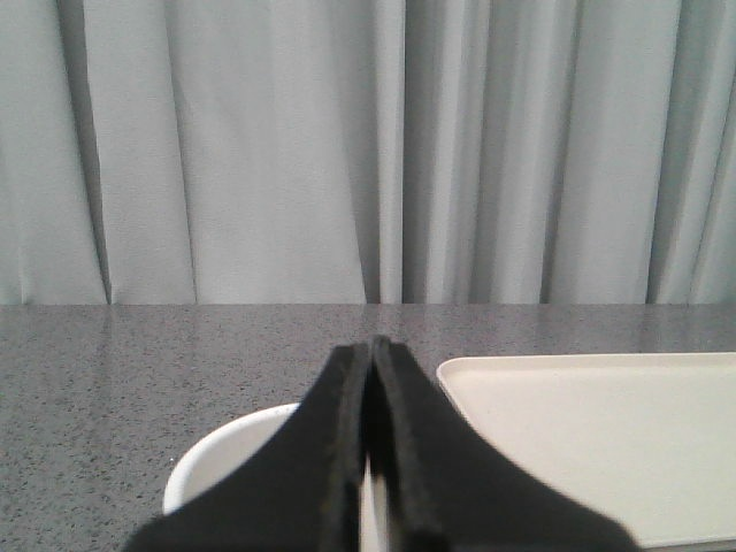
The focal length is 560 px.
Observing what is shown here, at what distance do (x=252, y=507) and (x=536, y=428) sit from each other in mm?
342

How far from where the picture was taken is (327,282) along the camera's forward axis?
0.640 meters

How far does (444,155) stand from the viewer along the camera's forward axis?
2.121 feet

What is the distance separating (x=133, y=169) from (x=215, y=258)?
0.407 ft

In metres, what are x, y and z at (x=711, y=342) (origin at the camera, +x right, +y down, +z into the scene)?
(0.338, 0.090, 0.561)

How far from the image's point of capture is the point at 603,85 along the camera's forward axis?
0.664 m

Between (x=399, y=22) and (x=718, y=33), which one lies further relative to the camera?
(x=718, y=33)

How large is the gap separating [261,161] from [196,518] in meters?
0.571

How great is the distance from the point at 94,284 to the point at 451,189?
0.403 meters

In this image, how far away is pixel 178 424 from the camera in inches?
14.31

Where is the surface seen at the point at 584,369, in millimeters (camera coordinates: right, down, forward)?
(177, 98, 466)

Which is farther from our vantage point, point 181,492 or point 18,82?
point 18,82

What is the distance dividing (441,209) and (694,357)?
29.5 cm

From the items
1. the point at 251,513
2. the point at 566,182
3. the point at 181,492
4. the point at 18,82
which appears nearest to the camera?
the point at 251,513

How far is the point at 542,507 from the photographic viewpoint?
0.207 feet

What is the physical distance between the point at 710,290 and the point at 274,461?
783 mm

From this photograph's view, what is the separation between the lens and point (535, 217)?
2.175 ft

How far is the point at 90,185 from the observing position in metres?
0.585

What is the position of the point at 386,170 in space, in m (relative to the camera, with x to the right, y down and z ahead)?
(0.020, -0.089, 0.632)

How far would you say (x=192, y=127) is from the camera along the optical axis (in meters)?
0.602

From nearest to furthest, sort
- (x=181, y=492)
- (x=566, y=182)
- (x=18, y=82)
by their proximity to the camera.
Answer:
(x=181, y=492) → (x=18, y=82) → (x=566, y=182)

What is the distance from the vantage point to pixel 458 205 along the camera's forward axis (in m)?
0.665
